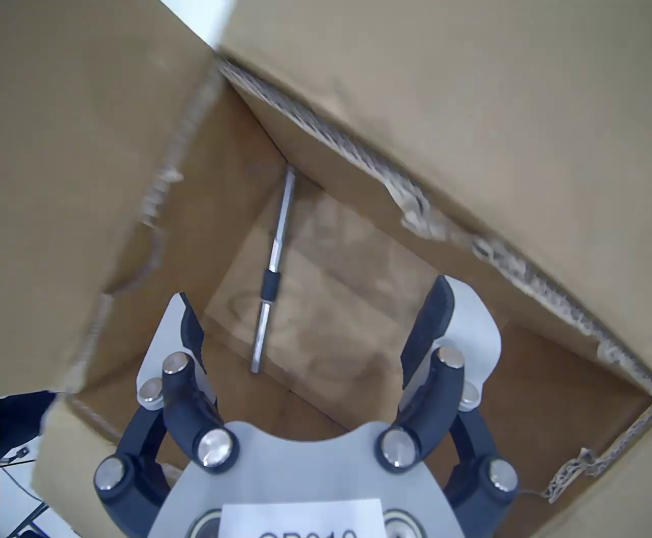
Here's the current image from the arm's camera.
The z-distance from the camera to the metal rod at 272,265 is 0.275 m.
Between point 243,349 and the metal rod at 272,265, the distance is 0.108 m.
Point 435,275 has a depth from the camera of 0.260 m.
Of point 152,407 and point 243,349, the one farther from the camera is point 243,349.
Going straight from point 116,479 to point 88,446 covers 0.135 m.
